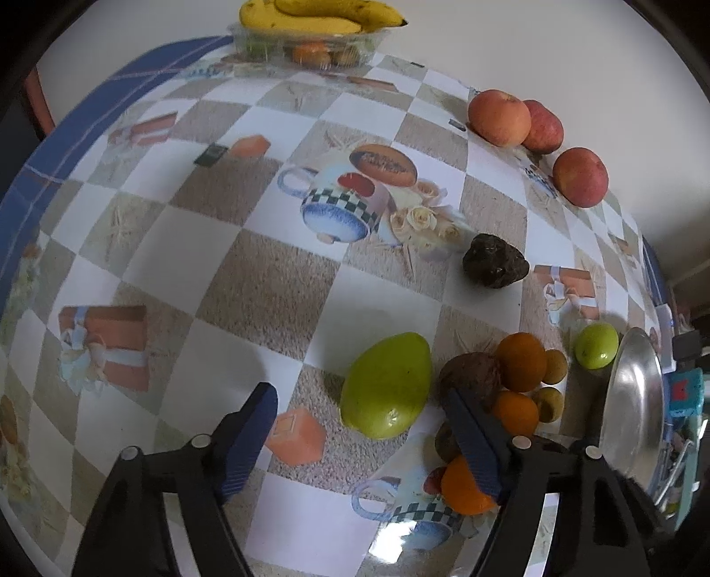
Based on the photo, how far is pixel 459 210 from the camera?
0.187 metres

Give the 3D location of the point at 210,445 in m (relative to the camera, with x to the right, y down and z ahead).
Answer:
(-0.045, 0.040, 0.066)

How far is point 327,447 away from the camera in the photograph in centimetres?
12.6

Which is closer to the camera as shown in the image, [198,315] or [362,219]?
[198,315]

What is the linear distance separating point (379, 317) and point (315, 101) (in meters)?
0.208

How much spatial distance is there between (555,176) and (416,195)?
0.220 meters

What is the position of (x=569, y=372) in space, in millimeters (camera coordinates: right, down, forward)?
(175, 50, 173)

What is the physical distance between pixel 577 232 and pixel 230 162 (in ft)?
1.113

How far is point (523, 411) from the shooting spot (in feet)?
0.403

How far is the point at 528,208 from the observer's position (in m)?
0.204

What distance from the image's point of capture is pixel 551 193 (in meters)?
0.232

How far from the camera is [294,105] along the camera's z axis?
7.42 inches

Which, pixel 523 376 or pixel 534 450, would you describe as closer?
pixel 534 450

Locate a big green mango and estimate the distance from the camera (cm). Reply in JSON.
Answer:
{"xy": [385, 384], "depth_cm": 10.8}

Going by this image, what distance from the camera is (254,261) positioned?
0.481 feet

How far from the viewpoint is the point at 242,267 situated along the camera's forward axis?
0.473 ft

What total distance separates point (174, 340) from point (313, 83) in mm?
269
